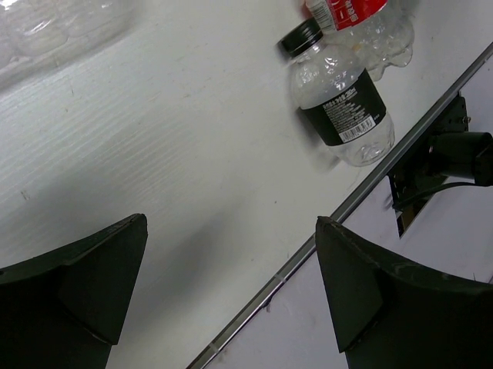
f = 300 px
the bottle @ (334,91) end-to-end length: 135 mm
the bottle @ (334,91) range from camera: 244 mm
